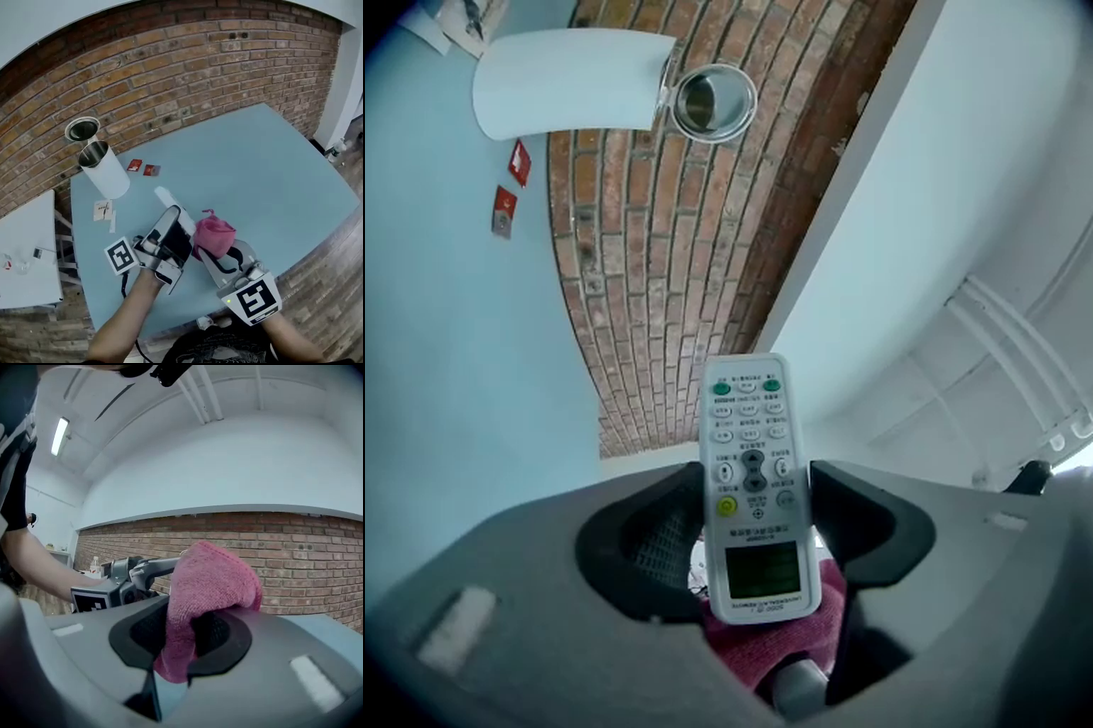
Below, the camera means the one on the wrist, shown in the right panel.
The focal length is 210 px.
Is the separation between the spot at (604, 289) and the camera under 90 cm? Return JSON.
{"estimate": true}
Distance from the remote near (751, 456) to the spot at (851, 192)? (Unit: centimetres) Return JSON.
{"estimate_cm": 62.0}
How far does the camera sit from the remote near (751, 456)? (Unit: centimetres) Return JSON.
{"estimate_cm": 8.6}
